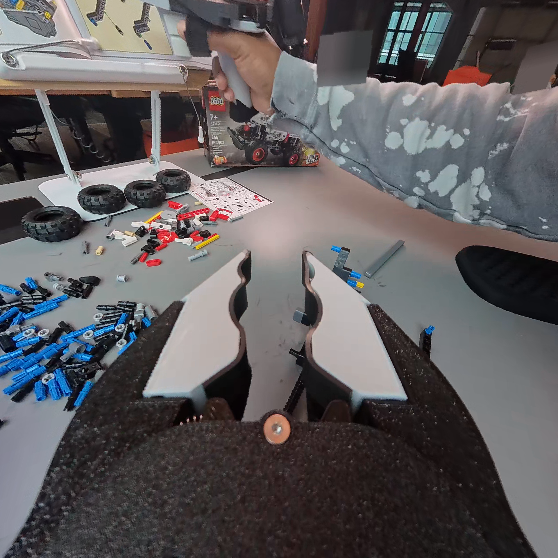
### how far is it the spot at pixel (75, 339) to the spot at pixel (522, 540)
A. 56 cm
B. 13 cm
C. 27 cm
C

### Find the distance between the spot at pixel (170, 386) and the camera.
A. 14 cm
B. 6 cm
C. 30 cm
B

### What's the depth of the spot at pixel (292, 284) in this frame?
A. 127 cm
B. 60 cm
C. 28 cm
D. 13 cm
C

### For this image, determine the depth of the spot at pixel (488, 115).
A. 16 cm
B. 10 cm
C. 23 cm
C

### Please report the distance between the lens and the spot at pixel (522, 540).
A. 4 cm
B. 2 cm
A

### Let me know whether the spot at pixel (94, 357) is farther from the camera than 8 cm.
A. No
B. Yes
B

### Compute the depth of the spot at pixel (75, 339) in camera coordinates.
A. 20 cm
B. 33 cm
A

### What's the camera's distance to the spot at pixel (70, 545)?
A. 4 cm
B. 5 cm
A

